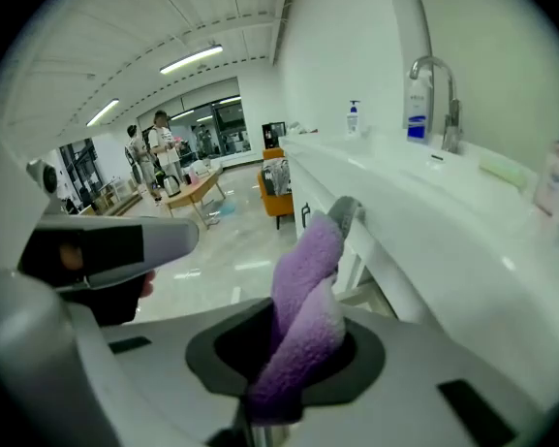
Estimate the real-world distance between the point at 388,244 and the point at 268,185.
about 107.6 centimeters
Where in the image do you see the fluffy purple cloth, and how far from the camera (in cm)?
308,266, 8.9 centimeters
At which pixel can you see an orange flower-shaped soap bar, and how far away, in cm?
not in frame
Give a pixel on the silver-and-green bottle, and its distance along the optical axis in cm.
can't see any silver-and-green bottle
